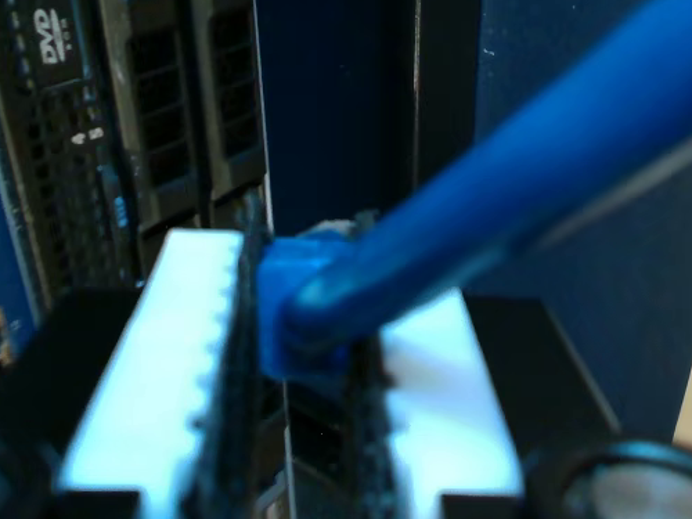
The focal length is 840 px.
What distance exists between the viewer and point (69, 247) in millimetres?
237

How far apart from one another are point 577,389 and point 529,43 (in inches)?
12.63

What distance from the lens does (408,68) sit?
37.7 cm

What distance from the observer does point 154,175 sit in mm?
247

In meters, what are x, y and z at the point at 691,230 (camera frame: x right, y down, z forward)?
(0.133, -0.011, 0.331)

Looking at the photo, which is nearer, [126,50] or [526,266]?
[126,50]

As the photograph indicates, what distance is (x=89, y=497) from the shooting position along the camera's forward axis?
0.065 meters

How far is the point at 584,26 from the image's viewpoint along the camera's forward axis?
0.358m

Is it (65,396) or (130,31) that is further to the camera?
(130,31)

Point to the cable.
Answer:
[539, 168]

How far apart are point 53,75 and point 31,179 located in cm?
2.8

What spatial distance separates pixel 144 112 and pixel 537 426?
0.624ft

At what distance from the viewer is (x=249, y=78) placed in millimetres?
265

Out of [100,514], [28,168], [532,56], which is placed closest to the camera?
[100,514]

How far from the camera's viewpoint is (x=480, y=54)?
0.393 meters

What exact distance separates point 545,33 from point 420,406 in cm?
32.4

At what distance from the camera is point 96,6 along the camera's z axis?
0.227 m

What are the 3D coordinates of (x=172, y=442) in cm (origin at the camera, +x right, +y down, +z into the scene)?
(-1.5, 1.6, 7.2)
